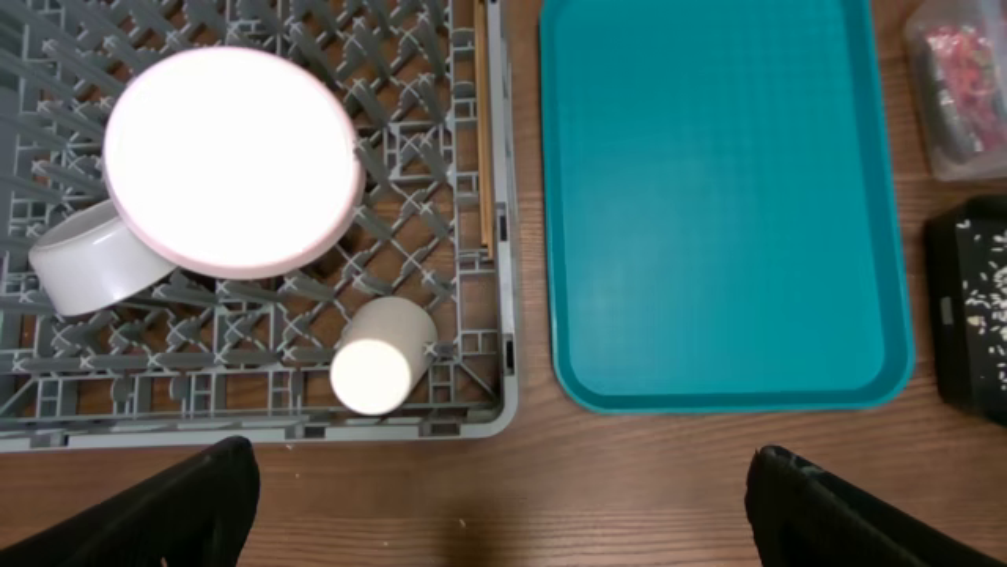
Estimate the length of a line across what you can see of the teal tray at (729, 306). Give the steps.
Physical size ≈ 30.4 cm
Edge pixels: (547, 208), (893, 198)
Size in pixels = √((893 − 547)² + (208 − 198)²) = 346 px
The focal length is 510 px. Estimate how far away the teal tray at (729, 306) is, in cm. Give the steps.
Distance = focal length × physical size / size in pixels = 510 × 30.4 / 346 = 44.8 cm
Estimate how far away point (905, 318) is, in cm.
42.9
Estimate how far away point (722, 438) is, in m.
0.44
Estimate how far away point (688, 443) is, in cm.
43.9
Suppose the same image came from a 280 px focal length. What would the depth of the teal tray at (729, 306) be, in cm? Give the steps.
Distance = focal length × physical size / size in pixels = 280 × 30.4 / 346 = 24.6 cm
